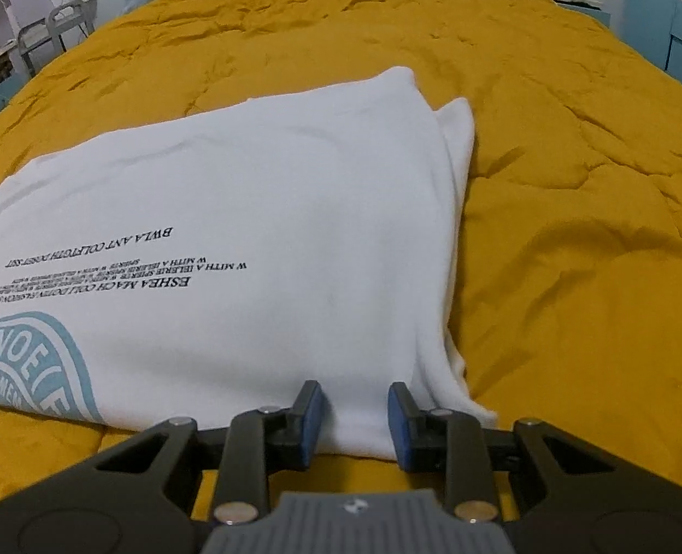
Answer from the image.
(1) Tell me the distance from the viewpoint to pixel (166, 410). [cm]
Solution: About 13.8 centimetres.
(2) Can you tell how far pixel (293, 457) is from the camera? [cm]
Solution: About 9.0 centimetres.
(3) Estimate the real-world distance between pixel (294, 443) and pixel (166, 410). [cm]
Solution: About 7.3 centimetres.
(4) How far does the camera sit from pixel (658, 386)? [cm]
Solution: About 12.2 centimetres.
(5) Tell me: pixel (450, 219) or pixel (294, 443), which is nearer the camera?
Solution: Pixel (294, 443).
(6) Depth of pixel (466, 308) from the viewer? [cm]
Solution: About 16.5 centimetres.
